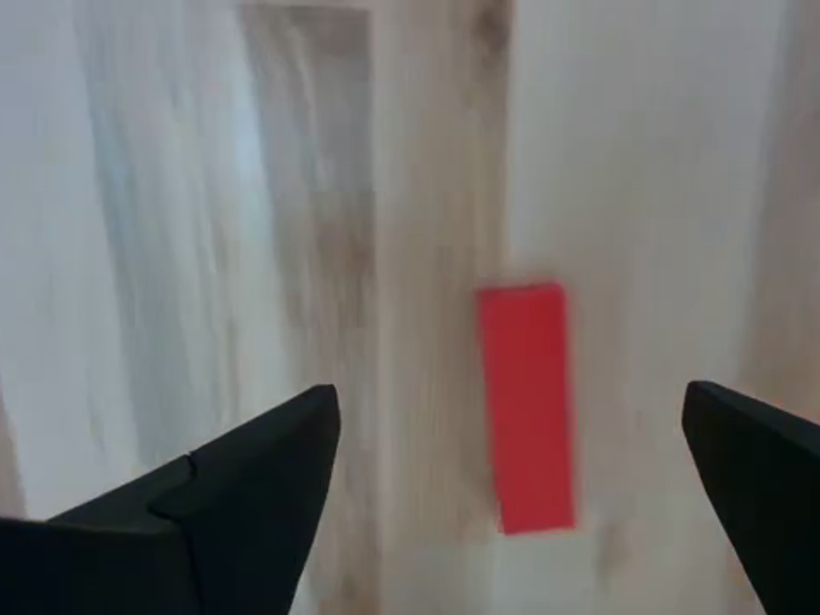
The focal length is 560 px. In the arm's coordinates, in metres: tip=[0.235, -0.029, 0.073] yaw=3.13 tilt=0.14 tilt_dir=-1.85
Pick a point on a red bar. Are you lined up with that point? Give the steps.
Red bar: pixel (525, 407)
Spot straight below the gripper: (481, 319)
Error right in the image ≈ 0.014 m
Error up in the image ≈ -0.030 m
Image right, in the arm's axes = (cos(yaw), sin(yaw)) = (cos(3.13), sin(3.13)) = (-1.000, 0.012)
Image up, in the arm's axes = (-sin(yaw), cos(yaw)) = (-0.012, -1.000)
Move = error right × image right + error up × image up = 0.014 × (-1.000, 0.012) + (-0.030) × (-0.012, -1.000) = (-0.014, 0.030) m
New position = tip + move = (0.235, -0.029) + (-0.014, 0.030) = (0.221, 0.001) m
Distance to move = √((-0.014)² + 0.030²) = 0.033 m
Lined up (within 0.02 m)? 0.033 ≥ 0.02, so no
